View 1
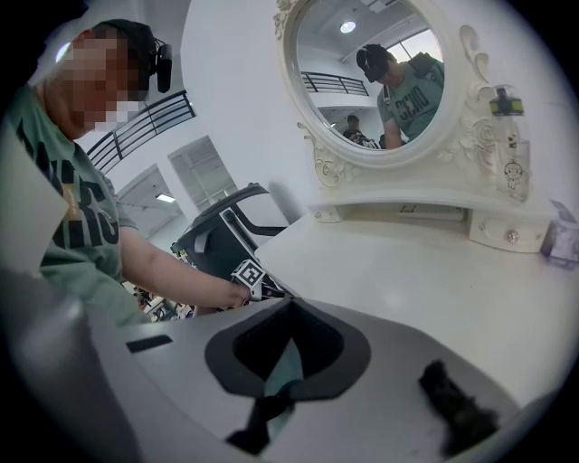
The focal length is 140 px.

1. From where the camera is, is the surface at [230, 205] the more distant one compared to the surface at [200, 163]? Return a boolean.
false
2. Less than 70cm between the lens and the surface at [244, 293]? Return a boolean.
true
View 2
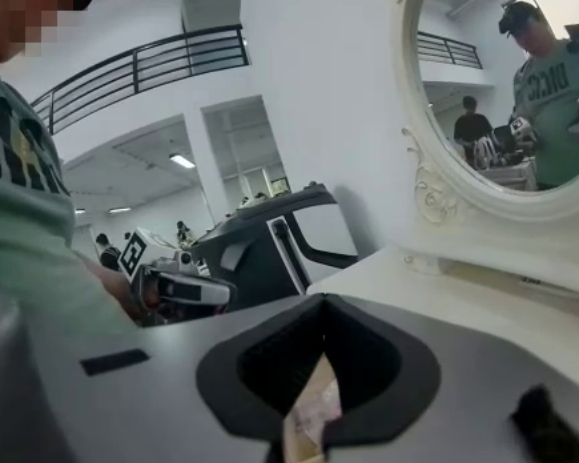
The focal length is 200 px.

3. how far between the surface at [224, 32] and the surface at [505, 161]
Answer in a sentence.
Taking depth into account, the surface at [224, 32] and the surface at [505, 161] are 359.0cm apart.
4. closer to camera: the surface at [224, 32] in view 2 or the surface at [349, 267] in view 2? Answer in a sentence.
Of the surface at [224, 32] in view 2 and the surface at [349, 267] in view 2, the one in front from the camera's view is the surface at [349, 267] in view 2.
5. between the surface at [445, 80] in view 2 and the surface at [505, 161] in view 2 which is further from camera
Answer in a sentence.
Between the surface at [445, 80] in view 2 and the surface at [505, 161] in view 2, the greater distance from the camera belongs to the surface at [445, 80] in view 2.
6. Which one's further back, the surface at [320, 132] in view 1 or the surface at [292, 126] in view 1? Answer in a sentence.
Out of the surface at [320, 132] in view 1 and the surface at [292, 126] in view 1, the one further from the camera is the surface at [292, 126] in view 1.
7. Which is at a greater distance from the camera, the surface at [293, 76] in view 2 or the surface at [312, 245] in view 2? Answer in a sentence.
Of the surface at [293, 76] in view 2 and the surface at [312, 245] in view 2, the one with the larger depth is the surface at [293, 76] in view 2.
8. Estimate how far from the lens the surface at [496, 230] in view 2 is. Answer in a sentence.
The surface at [496, 230] in view 2 has a depth from the camera of 32.3cm.
